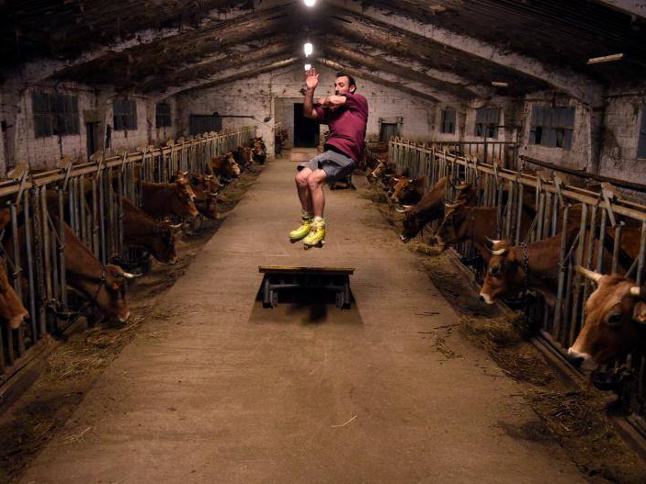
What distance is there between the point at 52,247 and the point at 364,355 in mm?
3198

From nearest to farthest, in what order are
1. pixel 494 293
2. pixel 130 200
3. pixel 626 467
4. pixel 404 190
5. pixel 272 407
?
pixel 626 467 < pixel 272 407 < pixel 494 293 < pixel 130 200 < pixel 404 190

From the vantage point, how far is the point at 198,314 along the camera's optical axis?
6.92 m

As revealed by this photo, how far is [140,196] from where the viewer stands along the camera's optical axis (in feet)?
31.4

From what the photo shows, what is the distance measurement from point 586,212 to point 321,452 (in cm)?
320

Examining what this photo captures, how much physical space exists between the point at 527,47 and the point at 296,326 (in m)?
11.4

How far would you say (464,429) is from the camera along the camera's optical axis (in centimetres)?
439

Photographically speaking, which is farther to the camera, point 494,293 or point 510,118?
point 510,118

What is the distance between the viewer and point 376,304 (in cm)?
743

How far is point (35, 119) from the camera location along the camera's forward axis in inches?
634

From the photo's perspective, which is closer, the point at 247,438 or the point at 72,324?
the point at 247,438

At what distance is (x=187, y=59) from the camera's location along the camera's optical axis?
22.6 metres

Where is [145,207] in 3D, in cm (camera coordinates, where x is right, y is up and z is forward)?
(-291, 57, 984)

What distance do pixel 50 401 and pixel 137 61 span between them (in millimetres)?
15727

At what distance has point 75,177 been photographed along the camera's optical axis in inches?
266

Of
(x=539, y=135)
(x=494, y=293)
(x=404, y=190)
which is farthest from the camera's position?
(x=539, y=135)

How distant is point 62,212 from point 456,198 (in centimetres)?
543

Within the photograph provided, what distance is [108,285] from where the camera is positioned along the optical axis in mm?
6212

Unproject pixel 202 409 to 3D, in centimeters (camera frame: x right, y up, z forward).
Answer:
(-94, -130, 464)

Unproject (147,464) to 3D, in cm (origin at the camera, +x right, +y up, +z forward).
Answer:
(-113, -143, 386)

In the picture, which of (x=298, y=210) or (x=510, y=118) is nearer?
(x=298, y=210)

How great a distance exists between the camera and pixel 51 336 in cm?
591

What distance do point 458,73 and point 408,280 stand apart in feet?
51.8
